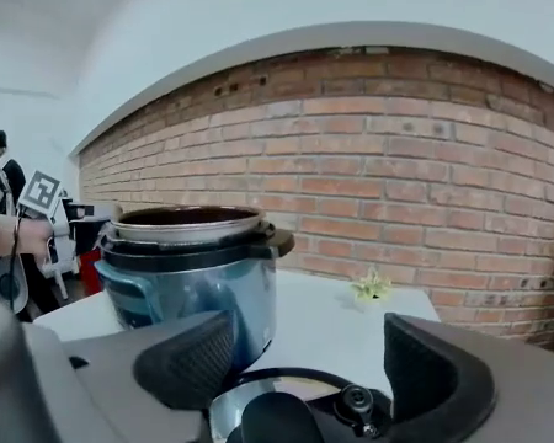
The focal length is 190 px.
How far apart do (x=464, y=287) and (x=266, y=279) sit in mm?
572

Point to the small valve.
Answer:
(360, 406)

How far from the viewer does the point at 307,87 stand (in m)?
0.486

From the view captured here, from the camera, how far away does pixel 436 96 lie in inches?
13.07

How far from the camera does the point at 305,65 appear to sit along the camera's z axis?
1.561 feet

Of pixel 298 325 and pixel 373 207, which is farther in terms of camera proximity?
pixel 373 207

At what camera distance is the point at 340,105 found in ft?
1.485

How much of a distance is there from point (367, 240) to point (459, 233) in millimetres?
264

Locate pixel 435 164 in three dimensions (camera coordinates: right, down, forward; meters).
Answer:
(0.400, -0.154, 0.366)

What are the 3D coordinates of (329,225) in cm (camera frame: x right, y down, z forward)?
(14.6, 1.2, 50.9)

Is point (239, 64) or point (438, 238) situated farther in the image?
point (239, 64)

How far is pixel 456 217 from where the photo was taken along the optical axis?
1.172 feet

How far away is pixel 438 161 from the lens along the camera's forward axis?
0.361 metres

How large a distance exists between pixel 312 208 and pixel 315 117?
0.265 m

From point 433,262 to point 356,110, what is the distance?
476 millimetres

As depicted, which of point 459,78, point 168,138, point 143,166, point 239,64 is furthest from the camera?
point 143,166

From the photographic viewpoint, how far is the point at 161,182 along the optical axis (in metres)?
0.825

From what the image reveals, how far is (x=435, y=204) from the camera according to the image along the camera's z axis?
0.380m
